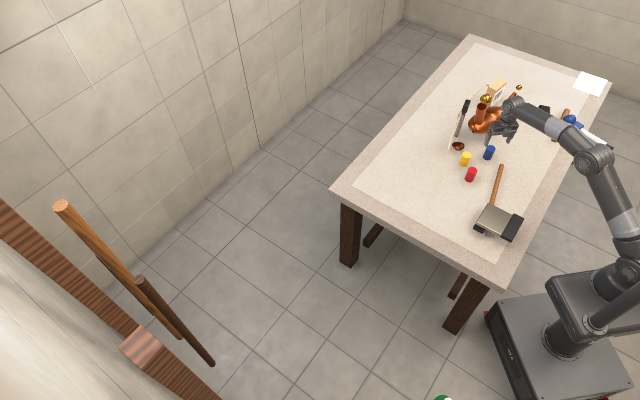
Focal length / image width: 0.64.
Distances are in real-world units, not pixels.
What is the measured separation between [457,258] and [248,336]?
1292mm

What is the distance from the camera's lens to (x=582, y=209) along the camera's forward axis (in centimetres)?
286.2

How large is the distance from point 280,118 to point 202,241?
1.163 meters

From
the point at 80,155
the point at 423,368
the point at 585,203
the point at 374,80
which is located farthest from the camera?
the point at 374,80

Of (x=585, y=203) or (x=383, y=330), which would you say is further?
(x=585, y=203)

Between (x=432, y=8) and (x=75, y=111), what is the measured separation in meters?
3.367

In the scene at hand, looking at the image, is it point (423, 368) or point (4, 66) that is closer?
point (4, 66)

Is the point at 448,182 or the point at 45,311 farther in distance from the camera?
the point at 448,182

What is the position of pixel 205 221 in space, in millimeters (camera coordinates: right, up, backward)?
(-791, -149, -2887)

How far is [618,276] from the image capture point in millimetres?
1546

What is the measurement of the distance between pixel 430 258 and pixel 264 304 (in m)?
1.084

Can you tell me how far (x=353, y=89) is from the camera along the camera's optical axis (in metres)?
3.661

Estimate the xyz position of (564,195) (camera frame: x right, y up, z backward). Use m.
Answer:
(1.717, 0.032, -2.935)

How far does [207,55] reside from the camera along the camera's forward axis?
7.805ft

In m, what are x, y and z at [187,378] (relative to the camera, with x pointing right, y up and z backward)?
(-0.266, -0.359, -0.840)

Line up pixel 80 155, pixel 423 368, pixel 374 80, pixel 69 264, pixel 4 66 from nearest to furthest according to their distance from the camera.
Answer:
pixel 69 264
pixel 4 66
pixel 80 155
pixel 423 368
pixel 374 80

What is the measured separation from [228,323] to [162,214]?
32.94 inches

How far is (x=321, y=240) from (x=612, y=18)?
9.163ft

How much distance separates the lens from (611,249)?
2677 millimetres

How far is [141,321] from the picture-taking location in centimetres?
248.1

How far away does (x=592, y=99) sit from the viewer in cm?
236.7

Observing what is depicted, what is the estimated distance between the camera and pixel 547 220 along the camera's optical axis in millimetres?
2818

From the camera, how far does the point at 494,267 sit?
1.773m
